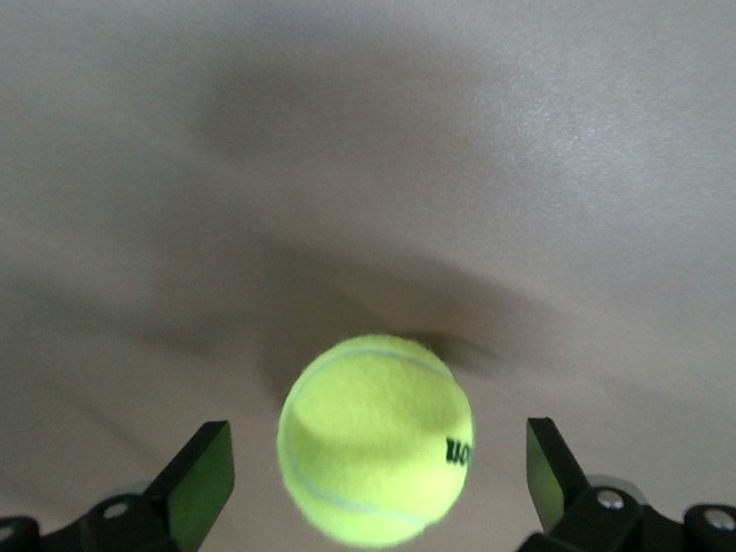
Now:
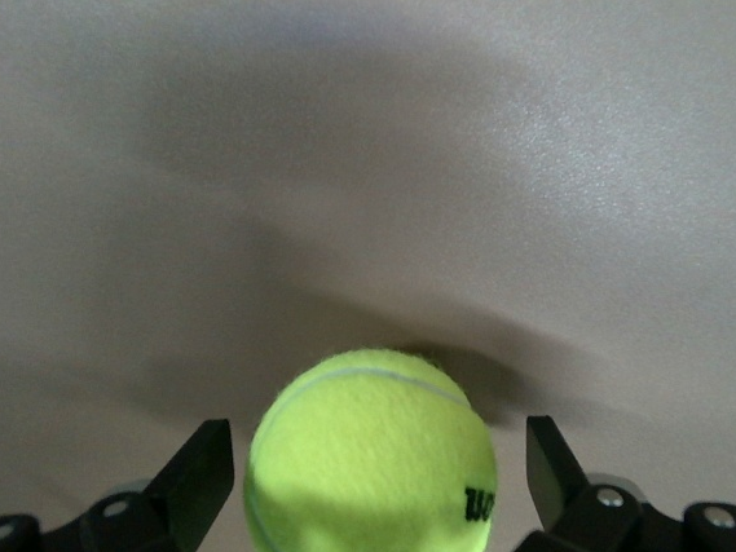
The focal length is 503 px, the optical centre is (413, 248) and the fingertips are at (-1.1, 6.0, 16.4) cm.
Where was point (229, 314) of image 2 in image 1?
[258, 273]
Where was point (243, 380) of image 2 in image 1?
[271, 328]
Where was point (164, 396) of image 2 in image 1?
[204, 341]
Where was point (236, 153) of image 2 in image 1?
[255, 131]
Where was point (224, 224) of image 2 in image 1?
[250, 194]
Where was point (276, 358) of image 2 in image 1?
[298, 310]
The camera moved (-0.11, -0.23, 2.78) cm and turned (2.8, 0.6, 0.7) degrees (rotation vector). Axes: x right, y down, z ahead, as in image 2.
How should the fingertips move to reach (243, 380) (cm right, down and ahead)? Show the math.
In image 1: (271, 328)
Lens distortion: small
Without the rotation = (271, 328) rotated by (-2.8, -0.6, -0.7) degrees = (265, 355)
Disparity in y = 355 - 380 = -25 px
Pixels from centre = 355 - 248 = 107 px
Depth = (focal length * move down - pixels from centre * move ahead) / disparity = (503 * (-0.23) - 107 * 2.78) / (-25) = (-115.69 - 297.46) / (-25) = -413.15 / (-25) = 16.5 cm
Right of the camera = (x - centre x) * depth / focal length = (243 - 413) * 16.5 / 503 = -5.6 cm
Down from the camera = (y - centre y) * depth / focal length = (380 - 248) * 16.5 / 503 = 4.3 cm
Offset = (right, down, depth) - fingertips = (-5.6, 4.3, 16.5) - (-1.1, 6.0, 16.4) = (-4.5, -1.7, 0.1) cm
Is that point where the fingertips would close? maybe
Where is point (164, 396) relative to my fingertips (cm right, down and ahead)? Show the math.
In image 1: (204, 341)
Lens distortion: small
Without the rotation = (204, 341) rotated by (-2.8, -0.6, -0.7) degrees = (197, 370)
Disparity in x = 197 - 164 = 33 px
Pixels from centre = 197 - 413 = -216 px
Depth = (focal length * move right - pixels from centre * move ahead) / disparity = (503 * (-0.11) - (-216) * 2.78) / 33 = (-55.33 - (-600.48)) / 33 = 545.15 / 33 = 16.5 cm
Right of the camera = (x - centre x) * depth / focal length = (164 - 413) * 16.5 / 503 = -8.2 cm
Down from the camera = (y - centre y) * depth / focal length = (396 - 248) * 16.5 / 503 = 4.9 cm
Offset = (right, down, depth) - fingertips = (-8.2, 4.9, 16.5) - (-1.1, 6.0, 16.4) = (-7.1, -1.1, 0.1) cm
Is that point where the fingertips would close? no
